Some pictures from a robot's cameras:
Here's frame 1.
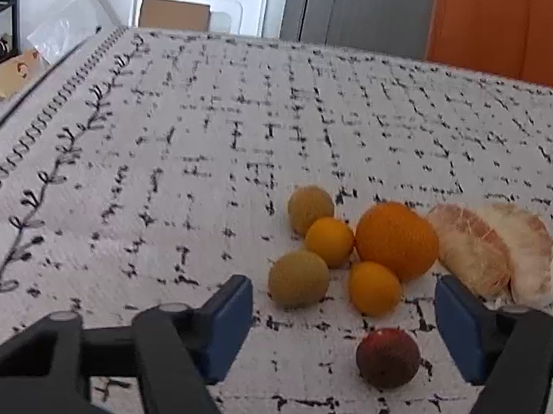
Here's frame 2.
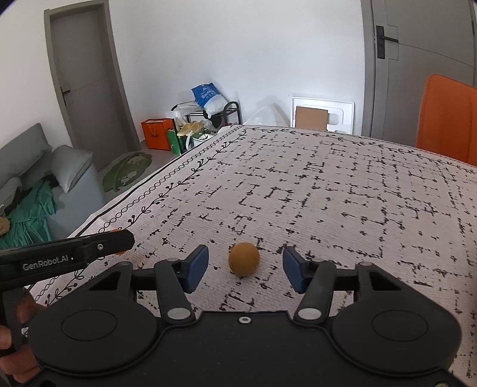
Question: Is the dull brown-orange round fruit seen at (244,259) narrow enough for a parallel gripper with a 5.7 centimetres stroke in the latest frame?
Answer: yes

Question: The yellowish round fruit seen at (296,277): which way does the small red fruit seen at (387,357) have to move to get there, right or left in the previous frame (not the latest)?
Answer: left

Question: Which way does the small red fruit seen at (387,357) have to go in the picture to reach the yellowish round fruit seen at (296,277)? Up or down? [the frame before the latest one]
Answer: up

